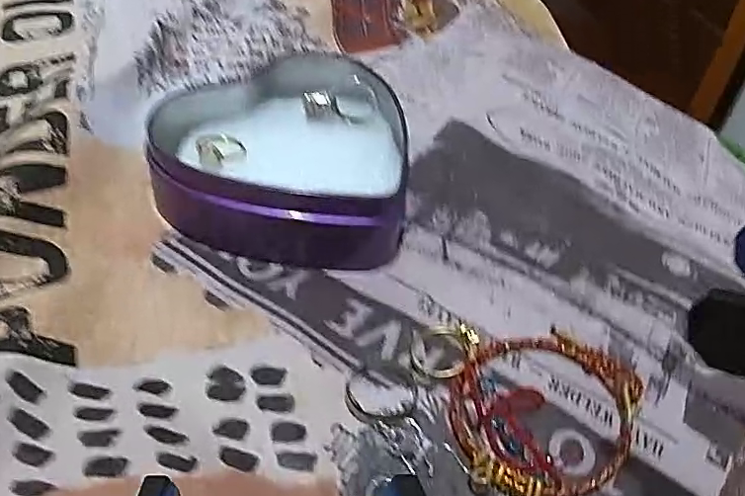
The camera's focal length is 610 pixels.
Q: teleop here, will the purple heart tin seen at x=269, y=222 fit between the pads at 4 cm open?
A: nope
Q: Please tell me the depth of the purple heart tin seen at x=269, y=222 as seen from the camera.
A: 20.1 cm
